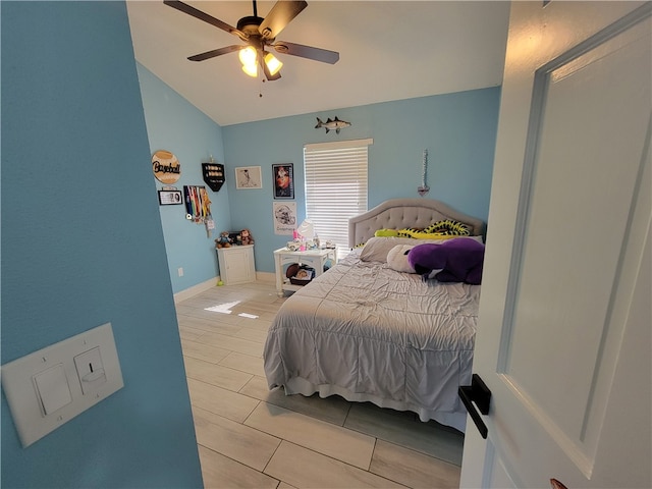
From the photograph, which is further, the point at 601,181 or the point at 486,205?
the point at 486,205

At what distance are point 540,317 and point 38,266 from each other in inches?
33.9

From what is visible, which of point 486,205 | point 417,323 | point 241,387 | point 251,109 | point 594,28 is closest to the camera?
point 594,28

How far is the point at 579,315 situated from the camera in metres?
0.40

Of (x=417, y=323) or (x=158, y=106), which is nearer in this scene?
(x=417, y=323)

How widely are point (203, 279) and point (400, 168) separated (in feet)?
10.7

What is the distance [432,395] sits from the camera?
55.9 inches

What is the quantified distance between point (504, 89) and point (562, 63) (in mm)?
178

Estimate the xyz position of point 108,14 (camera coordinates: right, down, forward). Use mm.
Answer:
(-385, -407, 449)

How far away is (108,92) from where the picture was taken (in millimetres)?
458

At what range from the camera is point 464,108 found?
9.36 feet

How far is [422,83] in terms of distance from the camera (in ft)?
9.02

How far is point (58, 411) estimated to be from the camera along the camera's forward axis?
411 mm

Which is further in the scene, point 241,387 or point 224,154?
point 224,154

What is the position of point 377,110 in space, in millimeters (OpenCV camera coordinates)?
(645, -1679, 3180)

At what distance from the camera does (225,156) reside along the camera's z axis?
413cm

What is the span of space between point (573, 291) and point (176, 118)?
13.6ft

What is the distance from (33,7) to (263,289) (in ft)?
12.2

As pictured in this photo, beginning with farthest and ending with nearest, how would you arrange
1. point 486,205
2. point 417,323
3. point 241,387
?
point 486,205 → point 241,387 → point 417,323

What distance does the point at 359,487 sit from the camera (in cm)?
124

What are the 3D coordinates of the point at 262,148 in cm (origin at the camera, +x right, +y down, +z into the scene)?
(-97, -147, 386)

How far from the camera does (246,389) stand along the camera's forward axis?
1893 millimetres

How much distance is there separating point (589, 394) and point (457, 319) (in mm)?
1130
